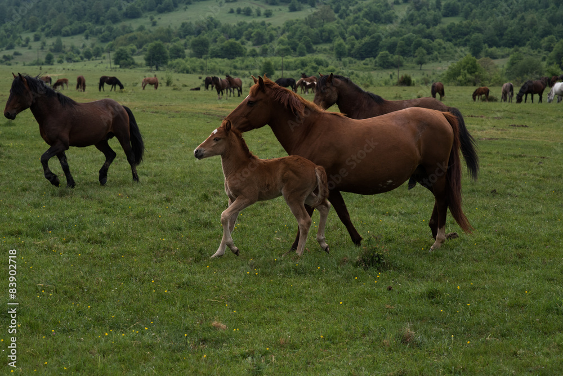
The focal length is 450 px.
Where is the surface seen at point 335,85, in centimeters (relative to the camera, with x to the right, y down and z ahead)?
(120, -229, 1002)

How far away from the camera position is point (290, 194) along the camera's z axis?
643 cm

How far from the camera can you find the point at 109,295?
17.5 ft

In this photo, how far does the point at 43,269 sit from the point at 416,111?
19.3 feet

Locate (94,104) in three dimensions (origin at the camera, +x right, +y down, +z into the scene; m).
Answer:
(-4.54, -2.02, 10.95)

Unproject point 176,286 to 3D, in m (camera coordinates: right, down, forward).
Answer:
(-1.31, 1.23, 5.62)

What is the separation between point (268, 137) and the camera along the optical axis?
61.0 ft

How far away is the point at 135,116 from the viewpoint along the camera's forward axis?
22656 millimetres

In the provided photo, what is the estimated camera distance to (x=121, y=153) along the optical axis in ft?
48.1

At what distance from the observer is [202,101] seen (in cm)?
3456

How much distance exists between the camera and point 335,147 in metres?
6.60

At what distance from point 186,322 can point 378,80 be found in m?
57.0

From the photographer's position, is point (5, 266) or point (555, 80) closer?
point (5, 266)

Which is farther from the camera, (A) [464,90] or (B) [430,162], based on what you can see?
(A) [464,90]

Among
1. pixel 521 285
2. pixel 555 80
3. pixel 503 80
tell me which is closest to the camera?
pixel 521 285

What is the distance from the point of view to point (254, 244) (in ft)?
23.7

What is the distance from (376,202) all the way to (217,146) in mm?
4656

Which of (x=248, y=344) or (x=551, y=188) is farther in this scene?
(x=551, y=188)

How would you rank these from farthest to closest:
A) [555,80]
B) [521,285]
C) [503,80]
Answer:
[503,80] > [555,80] > [521,285]

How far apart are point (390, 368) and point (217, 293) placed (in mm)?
2297

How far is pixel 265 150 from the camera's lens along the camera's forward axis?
15.3 m

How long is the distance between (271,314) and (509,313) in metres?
2.62

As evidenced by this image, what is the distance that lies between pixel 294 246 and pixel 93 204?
14.6 ft
